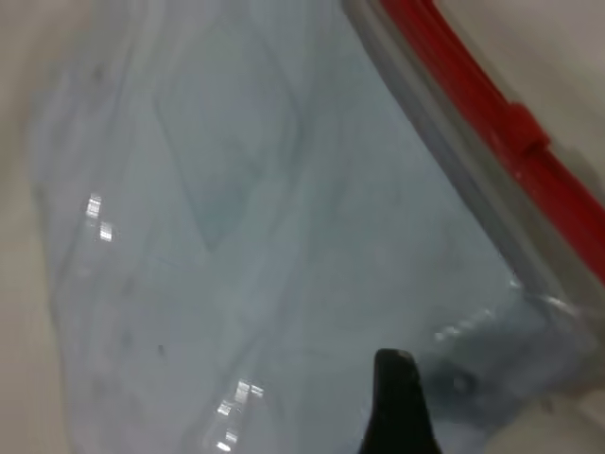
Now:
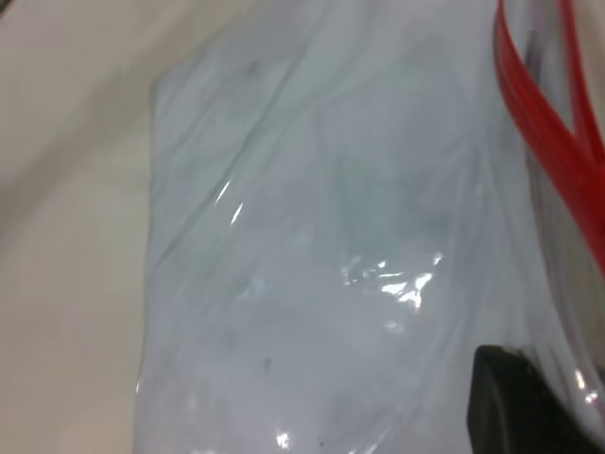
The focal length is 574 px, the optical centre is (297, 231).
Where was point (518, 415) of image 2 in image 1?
on the gripper
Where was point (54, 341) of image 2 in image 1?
out of view
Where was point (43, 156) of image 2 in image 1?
out of view
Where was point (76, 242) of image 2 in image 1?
out of view
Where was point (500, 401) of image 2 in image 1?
on the gripper
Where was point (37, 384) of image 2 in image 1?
out of view
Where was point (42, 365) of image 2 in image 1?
out of view
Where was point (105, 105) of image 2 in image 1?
out of view
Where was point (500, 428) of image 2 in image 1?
on the gripper
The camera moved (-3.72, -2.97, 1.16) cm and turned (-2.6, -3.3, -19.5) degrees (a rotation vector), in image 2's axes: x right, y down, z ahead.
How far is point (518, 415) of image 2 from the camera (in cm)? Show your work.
Match in image 1: it moves with the camera, so can't triangulate
Depth by eye: about 9.6 cm
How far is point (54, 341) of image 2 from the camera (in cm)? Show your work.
Match in image 1: out of view, so can't triangulate
Depth by eye: about 31.7 cm
